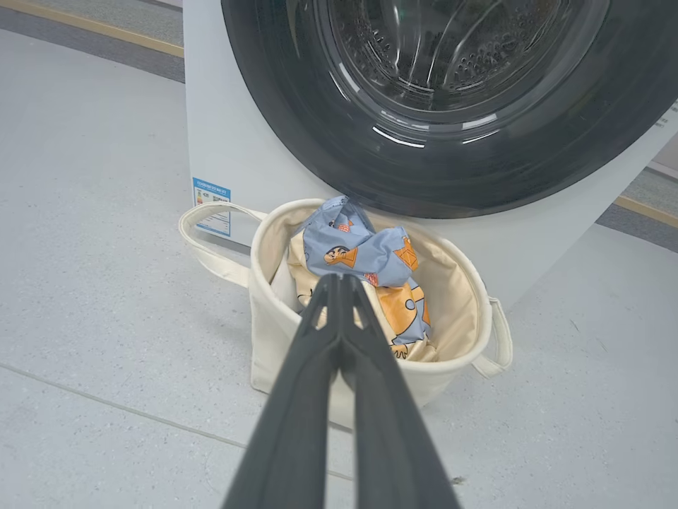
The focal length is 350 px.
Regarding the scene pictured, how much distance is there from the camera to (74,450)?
42.5cm

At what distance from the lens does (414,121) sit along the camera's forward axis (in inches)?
17.79

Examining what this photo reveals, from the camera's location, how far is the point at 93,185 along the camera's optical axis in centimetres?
76.1

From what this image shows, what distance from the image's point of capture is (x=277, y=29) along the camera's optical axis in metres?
0.383

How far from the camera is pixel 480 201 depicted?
1.459ft

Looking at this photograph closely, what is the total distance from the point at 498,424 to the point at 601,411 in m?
0.243

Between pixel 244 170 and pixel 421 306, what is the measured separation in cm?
34.2

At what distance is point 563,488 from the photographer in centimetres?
51.8

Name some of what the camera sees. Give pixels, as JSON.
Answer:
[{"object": "dimpled drum", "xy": [450, 49]}]

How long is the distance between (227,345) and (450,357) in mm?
340

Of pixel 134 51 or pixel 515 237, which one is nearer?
pixel 515 237

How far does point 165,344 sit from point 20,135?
2.328ft

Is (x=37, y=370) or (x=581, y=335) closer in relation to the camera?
(x=37, y=370)

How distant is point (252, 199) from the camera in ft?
1.945

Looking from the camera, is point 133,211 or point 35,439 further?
point 133,211

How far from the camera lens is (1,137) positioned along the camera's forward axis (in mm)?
801

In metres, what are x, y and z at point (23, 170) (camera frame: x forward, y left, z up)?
(0.746, 0.680, 0.182)

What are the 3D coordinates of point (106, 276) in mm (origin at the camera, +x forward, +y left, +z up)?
(607, 399, -38)
